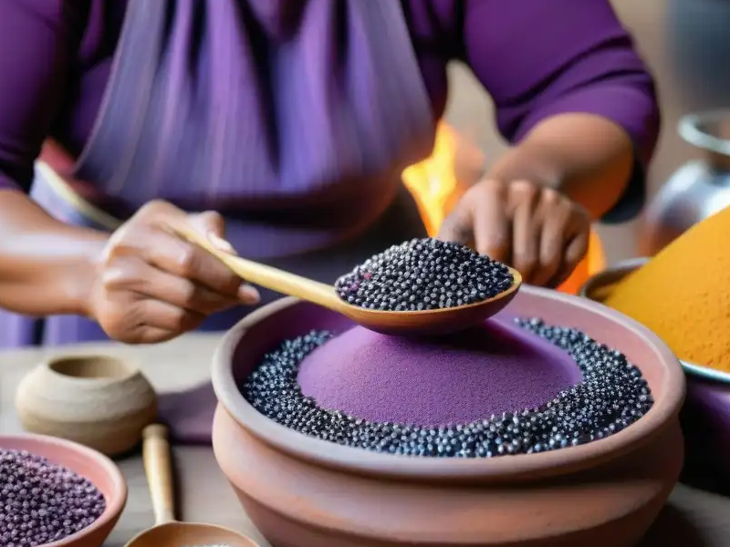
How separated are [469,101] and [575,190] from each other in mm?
2246

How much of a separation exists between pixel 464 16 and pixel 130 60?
0.40 meters

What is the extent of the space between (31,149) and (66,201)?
0.46 ft

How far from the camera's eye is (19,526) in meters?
0.69

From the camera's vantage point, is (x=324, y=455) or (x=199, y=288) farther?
(x=199, y=288)

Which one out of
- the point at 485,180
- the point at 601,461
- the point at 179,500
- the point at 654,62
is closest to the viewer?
the point at 601,461

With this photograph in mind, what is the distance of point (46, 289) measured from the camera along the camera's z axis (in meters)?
1.02

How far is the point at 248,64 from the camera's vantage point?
3.82 ft

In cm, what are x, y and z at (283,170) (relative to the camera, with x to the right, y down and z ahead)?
(-9, -11, 120)

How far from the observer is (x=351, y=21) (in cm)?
122

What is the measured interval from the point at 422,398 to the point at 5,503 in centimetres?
28

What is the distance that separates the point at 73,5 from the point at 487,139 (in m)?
2.09

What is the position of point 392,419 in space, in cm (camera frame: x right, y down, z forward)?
(2, 10, 70)

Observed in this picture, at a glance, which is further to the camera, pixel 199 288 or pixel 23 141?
pixel 23 141

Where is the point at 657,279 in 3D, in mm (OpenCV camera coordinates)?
(242, 5, 890)

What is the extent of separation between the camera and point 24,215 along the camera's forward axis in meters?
1.06

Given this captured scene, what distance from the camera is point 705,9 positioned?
2128mm

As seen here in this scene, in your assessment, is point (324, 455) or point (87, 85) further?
point (87, 85)

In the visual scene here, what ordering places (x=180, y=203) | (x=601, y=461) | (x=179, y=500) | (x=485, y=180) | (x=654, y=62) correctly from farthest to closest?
(x=654, y=62)
(x=180, y=203)
(x=485, y=180)
(x=179, y=500)
(x=601, y=461)

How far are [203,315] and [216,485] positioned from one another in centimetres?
15

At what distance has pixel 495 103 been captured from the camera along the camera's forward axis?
139 cm

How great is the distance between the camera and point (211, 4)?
1.15 m

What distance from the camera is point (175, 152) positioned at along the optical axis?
3.85ft
